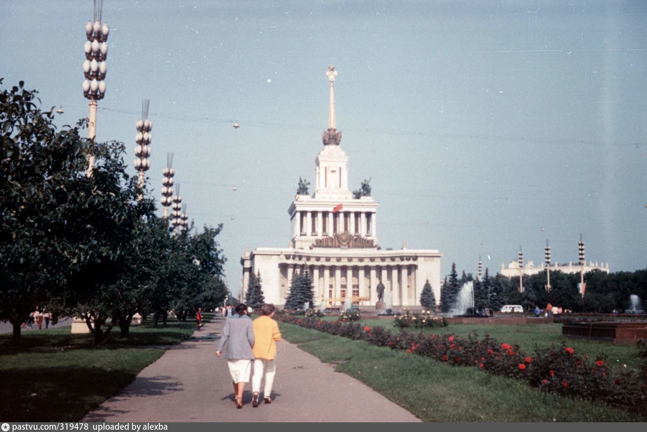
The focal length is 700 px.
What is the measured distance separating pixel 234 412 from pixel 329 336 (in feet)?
69.2

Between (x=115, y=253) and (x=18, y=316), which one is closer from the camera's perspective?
(x=115, y=253)

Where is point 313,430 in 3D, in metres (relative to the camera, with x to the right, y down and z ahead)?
(-0.12, 2.72, 8.91)

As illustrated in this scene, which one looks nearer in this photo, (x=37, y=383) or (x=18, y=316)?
(x=37, y=383)

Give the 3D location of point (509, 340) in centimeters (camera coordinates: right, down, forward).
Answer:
(607, 405, 2292)

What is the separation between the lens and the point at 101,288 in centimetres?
1973

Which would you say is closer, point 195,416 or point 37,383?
point 195,416

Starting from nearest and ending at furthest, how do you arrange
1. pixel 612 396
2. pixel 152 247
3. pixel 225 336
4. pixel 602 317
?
1. pixel 612 396
2. pixel 225 336
3. pixel 152 247
4. pixel 602 317

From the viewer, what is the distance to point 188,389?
544 inches

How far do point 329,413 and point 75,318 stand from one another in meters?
23.5

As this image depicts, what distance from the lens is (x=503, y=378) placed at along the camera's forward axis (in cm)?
1285

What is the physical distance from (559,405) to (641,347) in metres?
6.40

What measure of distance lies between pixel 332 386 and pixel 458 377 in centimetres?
255

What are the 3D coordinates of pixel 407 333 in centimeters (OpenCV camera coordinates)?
(254, 355, 2131)

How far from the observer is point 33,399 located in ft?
38.7

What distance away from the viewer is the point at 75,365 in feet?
60.2

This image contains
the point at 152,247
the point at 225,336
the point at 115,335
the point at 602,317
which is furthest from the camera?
the point at 602,317

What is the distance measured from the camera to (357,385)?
14.5 meters

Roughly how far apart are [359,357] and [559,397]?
978 centimetres

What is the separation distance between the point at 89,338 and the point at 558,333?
66.3 ft

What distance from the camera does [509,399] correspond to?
36.0 feet

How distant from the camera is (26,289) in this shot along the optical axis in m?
11.5

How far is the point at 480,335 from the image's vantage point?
27000 mm
